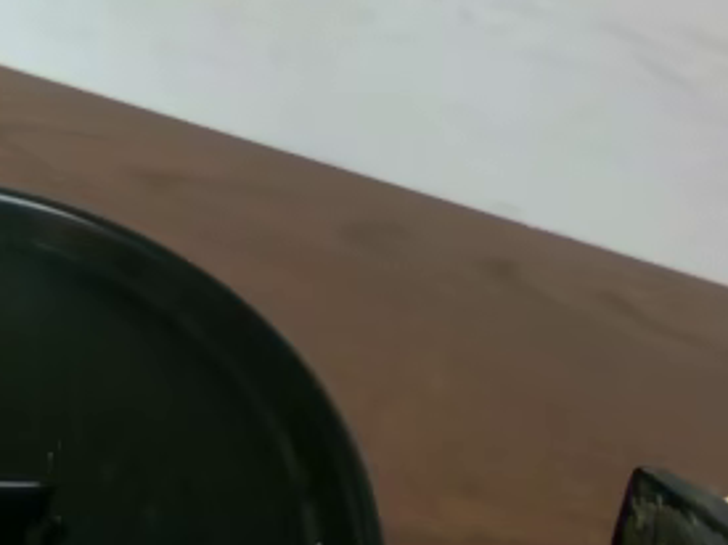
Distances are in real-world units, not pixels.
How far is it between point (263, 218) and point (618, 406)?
220mm

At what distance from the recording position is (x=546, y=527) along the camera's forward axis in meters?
0.38

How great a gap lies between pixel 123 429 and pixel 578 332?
0.29 m

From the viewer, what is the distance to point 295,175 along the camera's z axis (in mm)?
599

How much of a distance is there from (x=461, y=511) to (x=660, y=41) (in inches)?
13.76

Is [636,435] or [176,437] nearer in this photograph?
[176,437]

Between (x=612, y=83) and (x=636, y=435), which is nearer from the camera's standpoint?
(x=636, y=435)

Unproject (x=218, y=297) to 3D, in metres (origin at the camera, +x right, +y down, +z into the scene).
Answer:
(-0.071, 0.012, 0.415)

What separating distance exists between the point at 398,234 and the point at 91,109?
0.23 metres

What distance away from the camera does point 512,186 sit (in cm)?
62.9

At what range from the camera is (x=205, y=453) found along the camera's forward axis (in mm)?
346

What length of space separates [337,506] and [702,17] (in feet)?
1.31

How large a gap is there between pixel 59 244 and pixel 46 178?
94mm

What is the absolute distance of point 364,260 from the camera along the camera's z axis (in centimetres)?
52.5

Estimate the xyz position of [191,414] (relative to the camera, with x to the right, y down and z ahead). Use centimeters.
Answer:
(-7.4, 6.0, 36.2)

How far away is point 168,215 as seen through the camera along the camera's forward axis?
19.65 inches

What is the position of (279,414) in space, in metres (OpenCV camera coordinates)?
(-0.038, 0.061, 0.374)

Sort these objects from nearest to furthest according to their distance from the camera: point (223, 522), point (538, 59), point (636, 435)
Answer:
point (223, 522), point (636, 435), point (538, 59)

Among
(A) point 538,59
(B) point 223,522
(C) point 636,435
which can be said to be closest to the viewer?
(B) point 223,522

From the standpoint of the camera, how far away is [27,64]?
1.985 feet

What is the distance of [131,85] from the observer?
0.61m

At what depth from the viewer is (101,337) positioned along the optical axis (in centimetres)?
38.4

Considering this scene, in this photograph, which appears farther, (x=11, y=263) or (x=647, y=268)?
(x=647, y=268)
